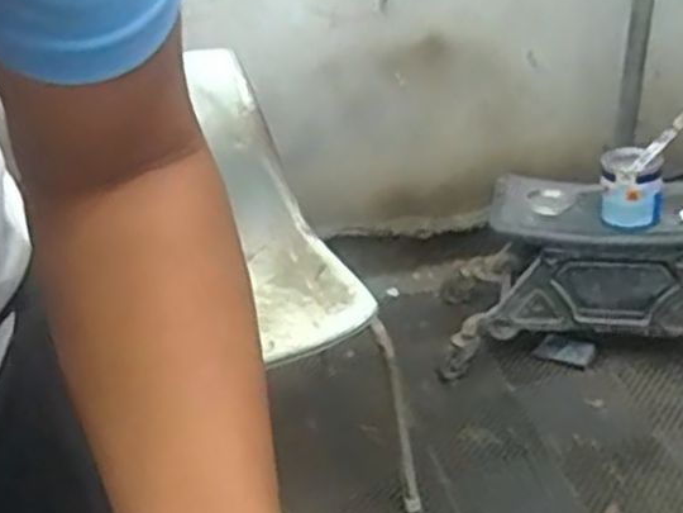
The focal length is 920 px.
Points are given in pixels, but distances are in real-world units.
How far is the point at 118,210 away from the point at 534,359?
161.6 cm

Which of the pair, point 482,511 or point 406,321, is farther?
point 406,321

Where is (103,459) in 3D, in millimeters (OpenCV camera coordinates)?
(-97, 83, 370)

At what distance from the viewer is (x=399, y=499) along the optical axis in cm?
156.4

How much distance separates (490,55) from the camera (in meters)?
2.263

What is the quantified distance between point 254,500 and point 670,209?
1538mm

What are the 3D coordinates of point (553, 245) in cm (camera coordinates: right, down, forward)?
(40.4, -2.2, 179.9)

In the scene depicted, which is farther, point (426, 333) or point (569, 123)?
point (569, 123)

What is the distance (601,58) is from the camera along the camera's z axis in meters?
2.228

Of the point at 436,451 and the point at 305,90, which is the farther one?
the point at 305,90

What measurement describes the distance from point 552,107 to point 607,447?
94.1 cm

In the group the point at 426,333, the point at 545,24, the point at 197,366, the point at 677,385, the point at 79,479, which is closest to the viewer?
the point at 197,366

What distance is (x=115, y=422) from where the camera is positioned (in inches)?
14.58

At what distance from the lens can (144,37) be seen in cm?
33.1

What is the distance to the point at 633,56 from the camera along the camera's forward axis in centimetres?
220.1

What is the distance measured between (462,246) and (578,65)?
1.844 ft

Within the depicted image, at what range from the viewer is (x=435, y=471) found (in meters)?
1.667

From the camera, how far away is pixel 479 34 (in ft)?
7.346

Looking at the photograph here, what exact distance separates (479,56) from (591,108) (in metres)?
0.303

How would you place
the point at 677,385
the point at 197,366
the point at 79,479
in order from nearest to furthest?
the point at 197,366, the point at 79,479, the point at 677,385

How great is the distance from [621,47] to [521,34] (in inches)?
9.00

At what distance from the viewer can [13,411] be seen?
52.4 centimetres

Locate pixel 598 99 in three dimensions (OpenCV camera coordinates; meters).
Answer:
(0.622, -0.380, 2.282)
